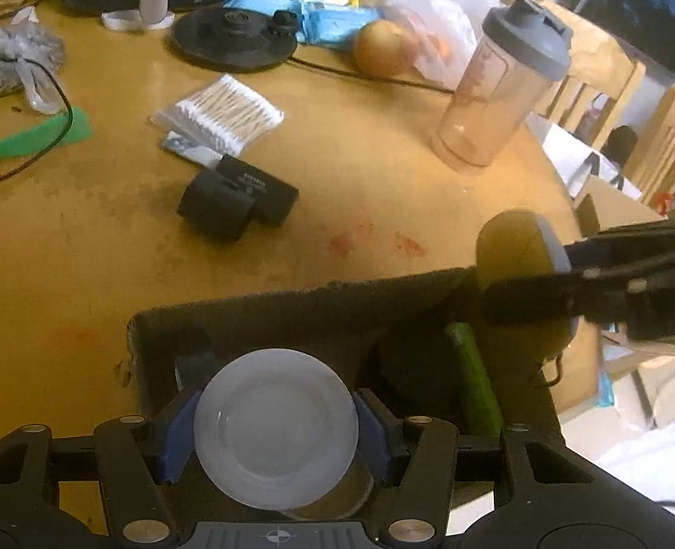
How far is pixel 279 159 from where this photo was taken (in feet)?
1.301

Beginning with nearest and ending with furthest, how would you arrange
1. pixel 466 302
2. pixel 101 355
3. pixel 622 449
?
pixel 101 355 < pixel 466 302 < pixel 622 449

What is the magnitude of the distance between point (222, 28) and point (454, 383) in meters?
0.446

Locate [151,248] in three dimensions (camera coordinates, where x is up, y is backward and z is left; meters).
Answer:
(0.020, -0.310, 0.136)

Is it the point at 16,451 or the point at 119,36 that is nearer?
the point at 16,451

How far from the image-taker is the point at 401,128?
18.96 inches

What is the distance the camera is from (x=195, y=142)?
14.39 inches

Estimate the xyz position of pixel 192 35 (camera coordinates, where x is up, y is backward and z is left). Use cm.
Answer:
(27.9, -44.8, 15.8)

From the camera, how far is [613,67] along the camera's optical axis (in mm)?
704

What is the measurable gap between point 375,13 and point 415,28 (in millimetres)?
63

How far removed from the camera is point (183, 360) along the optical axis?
0.665ft

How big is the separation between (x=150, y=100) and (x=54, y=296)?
0.228 m

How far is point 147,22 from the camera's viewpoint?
42.4cm

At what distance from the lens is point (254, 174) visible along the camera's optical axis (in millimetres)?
343

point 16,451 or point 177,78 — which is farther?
point 177,78

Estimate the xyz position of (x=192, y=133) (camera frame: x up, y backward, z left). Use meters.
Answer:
(0.126, -0.368, 0.124)

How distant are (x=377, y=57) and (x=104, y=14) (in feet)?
1.130

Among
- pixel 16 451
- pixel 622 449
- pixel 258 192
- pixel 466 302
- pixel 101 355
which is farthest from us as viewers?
pixel 622 449

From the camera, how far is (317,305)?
26.0 cm

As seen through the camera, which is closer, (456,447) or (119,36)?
(456,447)

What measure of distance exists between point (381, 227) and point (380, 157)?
0.093m

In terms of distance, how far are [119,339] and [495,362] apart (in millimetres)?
252

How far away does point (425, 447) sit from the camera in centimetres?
8.7
